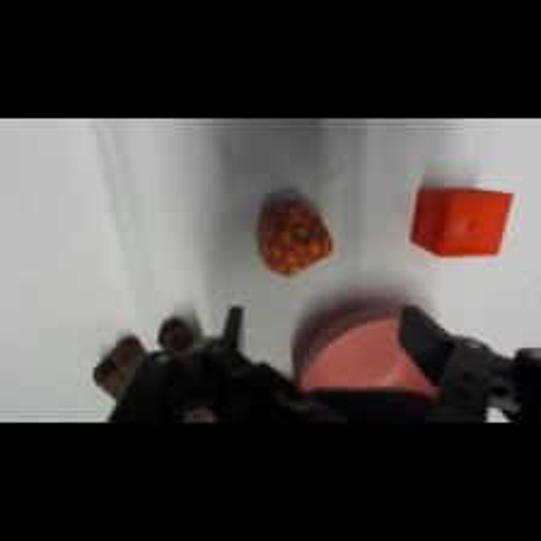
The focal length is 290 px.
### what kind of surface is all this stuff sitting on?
it's a white surface that looks like a cloth or sheet.

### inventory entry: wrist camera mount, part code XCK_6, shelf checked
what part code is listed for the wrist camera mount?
the part code listed is XCK_6.

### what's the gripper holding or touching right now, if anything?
maybe the pink bowl, hard to tell

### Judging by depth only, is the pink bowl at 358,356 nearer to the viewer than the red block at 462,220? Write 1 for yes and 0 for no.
0

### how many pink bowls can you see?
there's one pink bowl.

